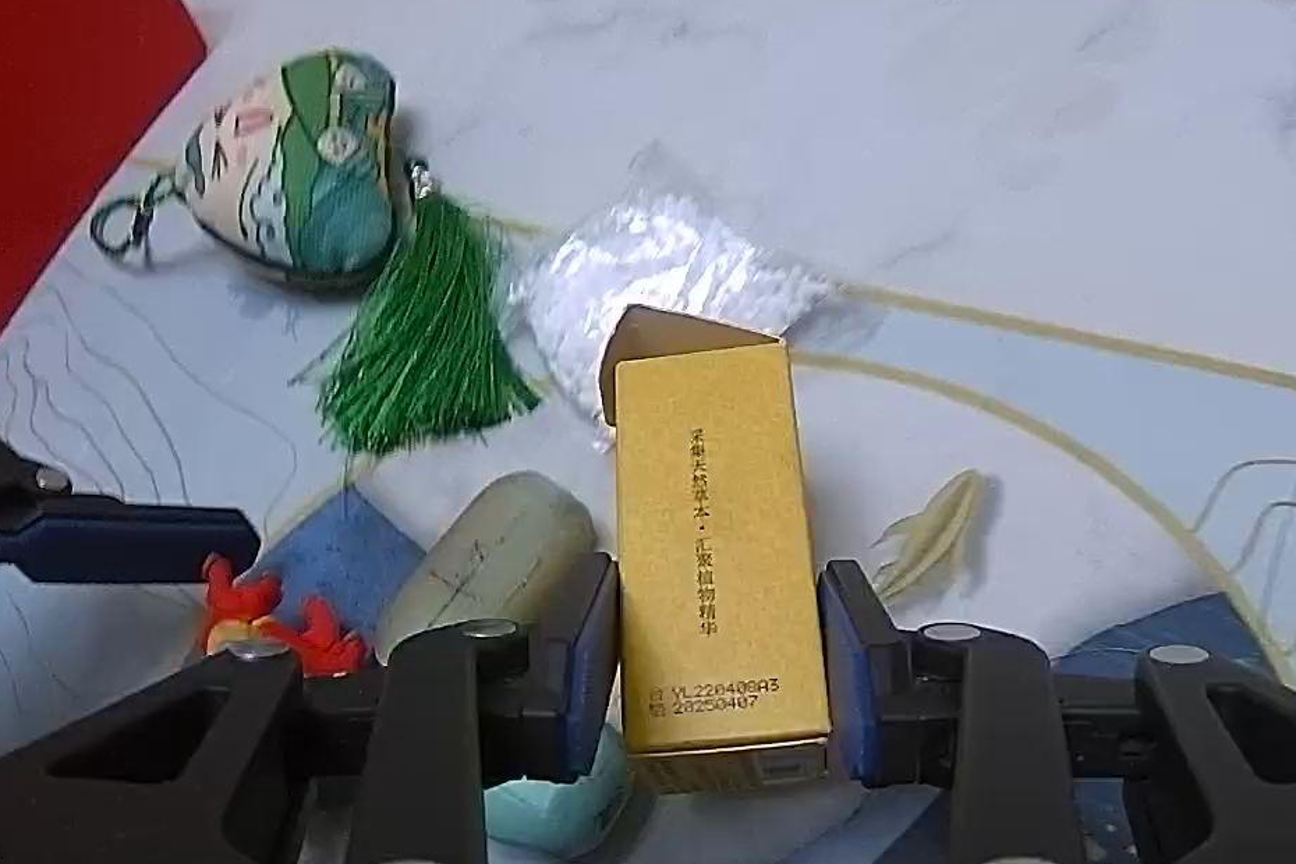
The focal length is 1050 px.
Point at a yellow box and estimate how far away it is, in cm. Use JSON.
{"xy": [723, 694], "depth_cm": 12.6}
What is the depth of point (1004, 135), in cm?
26.5
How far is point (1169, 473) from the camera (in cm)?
19.8
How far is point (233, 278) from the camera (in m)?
0.28
